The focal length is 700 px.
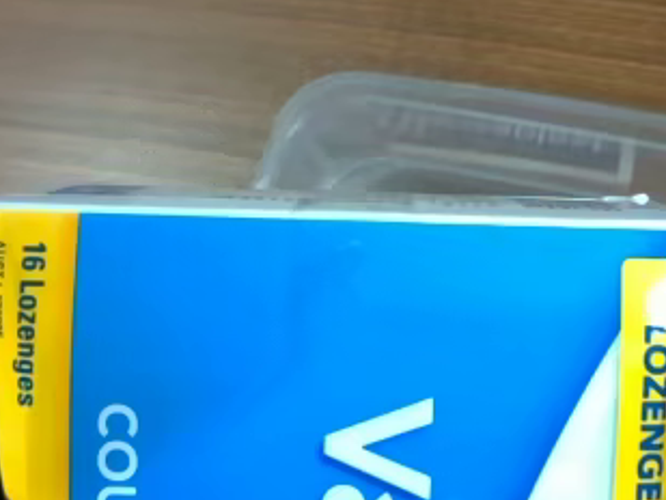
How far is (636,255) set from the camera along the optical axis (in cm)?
7.1

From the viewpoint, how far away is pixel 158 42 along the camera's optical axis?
31.2cm

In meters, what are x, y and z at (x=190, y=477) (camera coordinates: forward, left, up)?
(0.075, 0.015, -0.024)

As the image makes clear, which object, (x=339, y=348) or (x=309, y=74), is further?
(x=309, y=74)

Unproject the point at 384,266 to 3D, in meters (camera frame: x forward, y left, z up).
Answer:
(0.073, -0.005, -0.002)

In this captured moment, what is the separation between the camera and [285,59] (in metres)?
0.294

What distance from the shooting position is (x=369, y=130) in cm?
18.0

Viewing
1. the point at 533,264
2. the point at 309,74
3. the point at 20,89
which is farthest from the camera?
the point at 20,89

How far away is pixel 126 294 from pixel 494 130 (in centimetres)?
21.1

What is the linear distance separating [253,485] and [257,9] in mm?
265

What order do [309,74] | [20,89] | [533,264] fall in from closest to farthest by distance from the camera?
[533,264], [309,74], [20,89]

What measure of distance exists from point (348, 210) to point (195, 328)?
0.79 inches

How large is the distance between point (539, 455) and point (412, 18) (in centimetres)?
24.3

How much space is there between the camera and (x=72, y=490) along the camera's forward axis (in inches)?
2.99

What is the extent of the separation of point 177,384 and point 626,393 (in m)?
0.047

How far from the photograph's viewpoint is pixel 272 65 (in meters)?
0.295

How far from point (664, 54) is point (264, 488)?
0.812 ft

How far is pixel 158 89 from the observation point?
30.4 centimetres

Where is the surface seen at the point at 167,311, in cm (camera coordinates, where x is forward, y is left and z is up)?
(7.4, 1.7, -0.6)

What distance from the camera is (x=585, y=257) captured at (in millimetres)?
72

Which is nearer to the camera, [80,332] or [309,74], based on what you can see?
[80,332]

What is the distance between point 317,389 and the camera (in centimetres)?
7.4
